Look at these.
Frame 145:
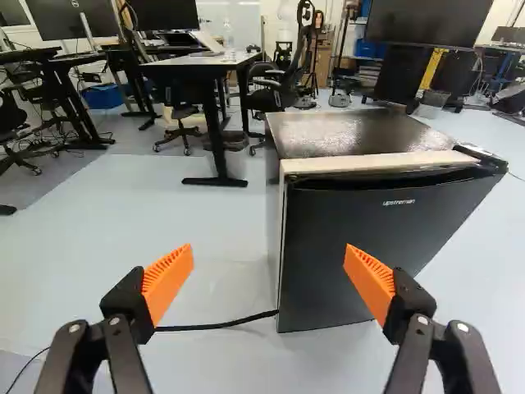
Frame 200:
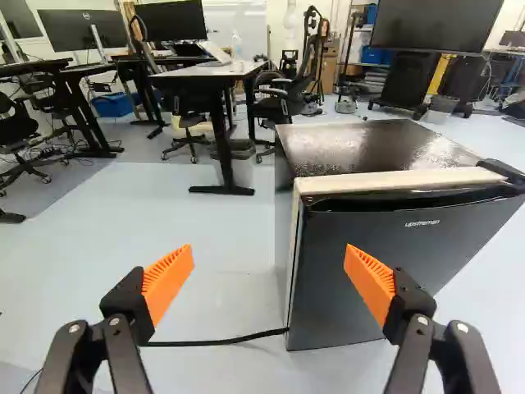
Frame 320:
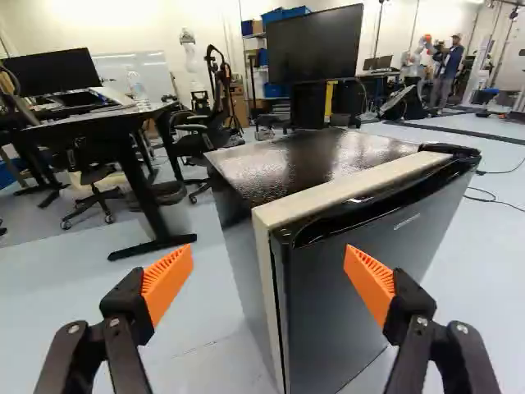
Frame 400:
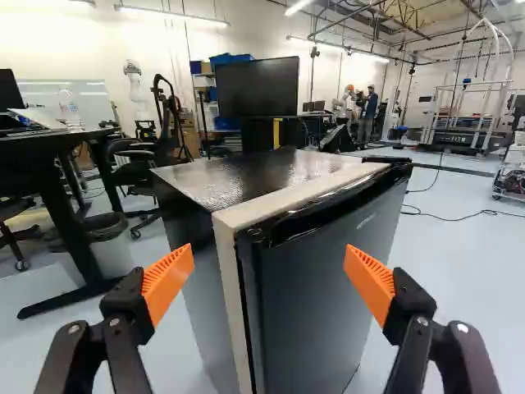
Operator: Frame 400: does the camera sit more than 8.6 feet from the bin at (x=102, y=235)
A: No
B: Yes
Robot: A
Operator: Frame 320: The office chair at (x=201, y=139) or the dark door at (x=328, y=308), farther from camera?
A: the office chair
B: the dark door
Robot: A
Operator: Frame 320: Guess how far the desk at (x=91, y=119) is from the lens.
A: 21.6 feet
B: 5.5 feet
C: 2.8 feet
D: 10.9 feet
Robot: C
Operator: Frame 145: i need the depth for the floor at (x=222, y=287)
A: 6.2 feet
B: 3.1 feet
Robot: B
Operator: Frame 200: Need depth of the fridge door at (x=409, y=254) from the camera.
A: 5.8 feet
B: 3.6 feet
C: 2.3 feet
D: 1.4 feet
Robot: D
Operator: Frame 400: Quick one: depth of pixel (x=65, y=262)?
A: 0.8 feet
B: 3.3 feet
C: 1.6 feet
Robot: B
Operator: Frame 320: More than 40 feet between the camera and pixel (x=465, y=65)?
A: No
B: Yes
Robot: A
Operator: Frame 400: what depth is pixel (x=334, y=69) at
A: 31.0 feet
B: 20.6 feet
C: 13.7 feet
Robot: B
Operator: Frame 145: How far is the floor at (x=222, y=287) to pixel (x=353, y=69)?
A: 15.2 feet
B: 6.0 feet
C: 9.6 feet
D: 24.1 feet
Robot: A
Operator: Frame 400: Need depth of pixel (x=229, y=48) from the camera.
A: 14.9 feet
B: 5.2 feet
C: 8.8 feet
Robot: A
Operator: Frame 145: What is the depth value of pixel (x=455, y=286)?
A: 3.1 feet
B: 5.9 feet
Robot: A
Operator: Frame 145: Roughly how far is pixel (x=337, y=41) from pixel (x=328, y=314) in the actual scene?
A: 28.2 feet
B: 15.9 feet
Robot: B
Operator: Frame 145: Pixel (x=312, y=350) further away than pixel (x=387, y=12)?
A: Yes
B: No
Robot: B
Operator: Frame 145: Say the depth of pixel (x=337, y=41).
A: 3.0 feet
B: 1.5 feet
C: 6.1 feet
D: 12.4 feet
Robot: D
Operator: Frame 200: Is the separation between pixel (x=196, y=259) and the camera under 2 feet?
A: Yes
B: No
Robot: B
